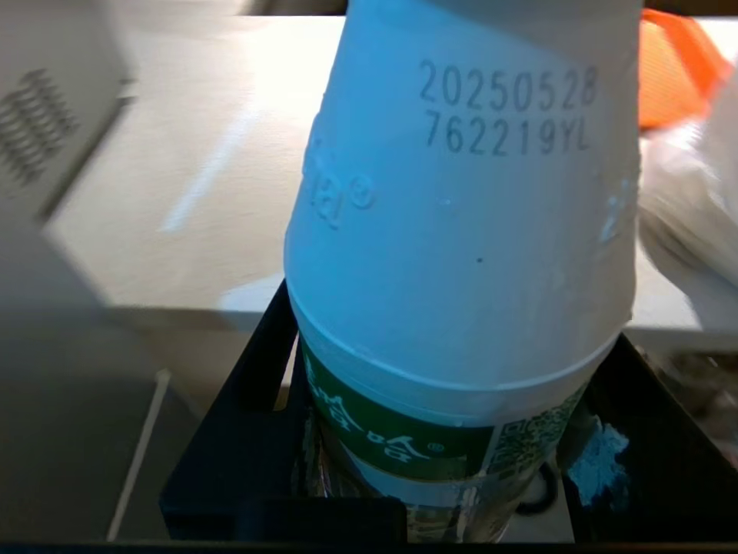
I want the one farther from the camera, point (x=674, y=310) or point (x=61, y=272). point (x=674, y=310)
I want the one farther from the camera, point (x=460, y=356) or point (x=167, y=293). point (x=167, y=293)
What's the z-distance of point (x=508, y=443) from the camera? 3.0 inches
